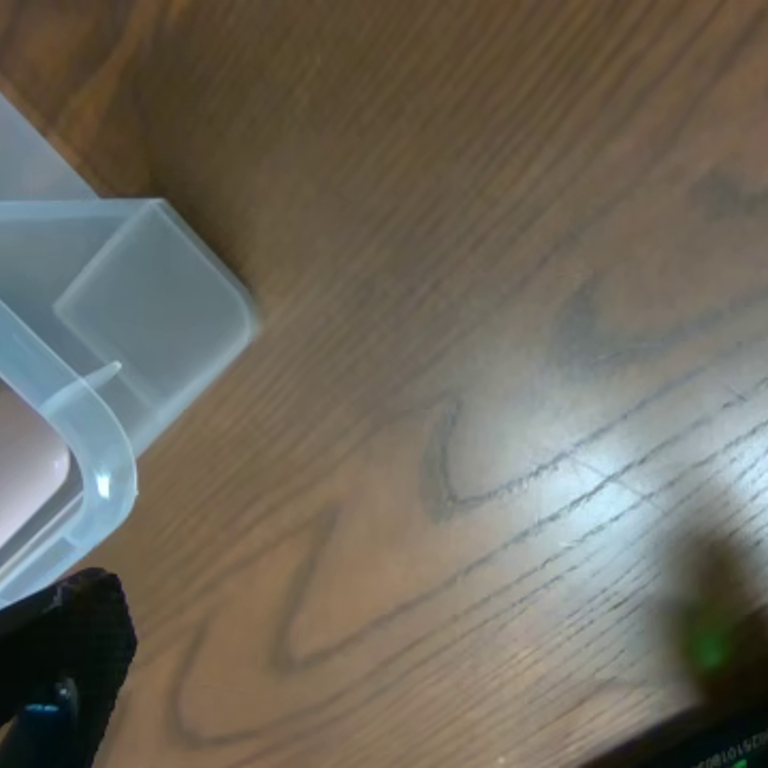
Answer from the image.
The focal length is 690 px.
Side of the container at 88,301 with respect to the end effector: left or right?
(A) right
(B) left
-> B
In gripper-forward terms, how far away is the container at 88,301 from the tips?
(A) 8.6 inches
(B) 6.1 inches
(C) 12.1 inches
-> A
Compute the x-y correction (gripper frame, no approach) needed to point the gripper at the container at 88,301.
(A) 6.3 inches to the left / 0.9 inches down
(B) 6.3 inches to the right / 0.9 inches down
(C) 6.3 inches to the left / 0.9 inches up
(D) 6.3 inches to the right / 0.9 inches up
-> A
